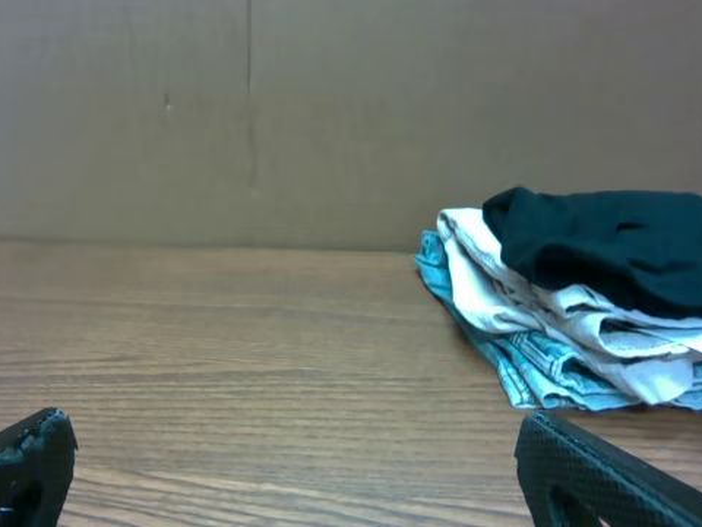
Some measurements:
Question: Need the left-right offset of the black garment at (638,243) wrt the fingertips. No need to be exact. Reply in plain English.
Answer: Maybe 10 inches to the right.

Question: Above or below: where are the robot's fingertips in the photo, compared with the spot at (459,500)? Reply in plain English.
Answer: In the photo, the robot's fingertips are above the spot at (459,500).

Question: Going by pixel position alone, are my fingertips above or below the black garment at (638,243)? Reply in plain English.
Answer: In the frame, the fingertips are below the black garment at (638,243).

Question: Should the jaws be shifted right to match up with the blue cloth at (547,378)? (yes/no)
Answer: Yes

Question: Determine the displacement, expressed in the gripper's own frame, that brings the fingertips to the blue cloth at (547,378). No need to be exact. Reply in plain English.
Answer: Move 7 inches to the right, 6 inches down and 8 inches forward.

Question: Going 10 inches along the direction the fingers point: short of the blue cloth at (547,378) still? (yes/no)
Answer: No

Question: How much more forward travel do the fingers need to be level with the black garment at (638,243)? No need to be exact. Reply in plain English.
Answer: About 10 inches.

